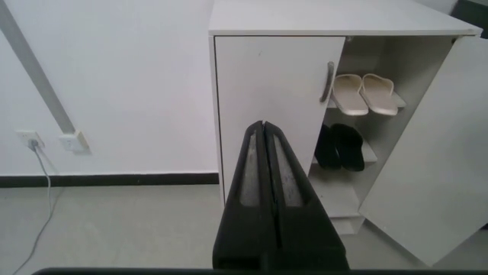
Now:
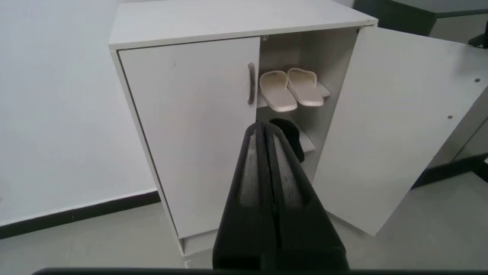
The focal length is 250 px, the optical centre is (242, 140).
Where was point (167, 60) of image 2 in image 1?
[254, 50]
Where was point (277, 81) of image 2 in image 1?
[349, 85]
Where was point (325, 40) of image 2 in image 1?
[410, 49]
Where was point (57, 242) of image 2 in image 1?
[123, 200]
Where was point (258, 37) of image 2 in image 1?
[344, 37]
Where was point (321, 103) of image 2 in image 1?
[395, 113]
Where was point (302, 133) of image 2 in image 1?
[365, 142]
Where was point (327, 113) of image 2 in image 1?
[399, 125]
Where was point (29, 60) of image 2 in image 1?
[134, 40]
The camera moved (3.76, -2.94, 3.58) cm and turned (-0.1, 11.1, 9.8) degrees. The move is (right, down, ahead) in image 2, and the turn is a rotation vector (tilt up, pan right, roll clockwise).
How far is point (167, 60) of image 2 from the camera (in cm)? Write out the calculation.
Same point in image 1: (254, 50)
Lens distortion: small
With the camera's turn undone = (254, 50) rotated by (0.1, -11.1, -9.8) degrees = (190, 52)
Disparity in x = 190 - 167 = 23 px
Pixels from centre = 190 - 242 = -52 px
Depth = (focal length · move right - pixels from centre · move ahead) / disparity = (250 · 3.76 - (-52) · 3.58) / 23 = (940 - (-186.16)) / 23 = 1126.16 / 23 = 49.0 cm
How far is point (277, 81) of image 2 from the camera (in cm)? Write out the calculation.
Same point in image 1: (349, 85)
Lens distortion: small
With the camera's turn undone = (349, 85) rotated by (0.1, -11.1, -9.8) degrees = (286, 75)
Disparity in x = 286 - 277 = 9 px, too small to triangulate
Estimated depth ≈ 76.4 cm
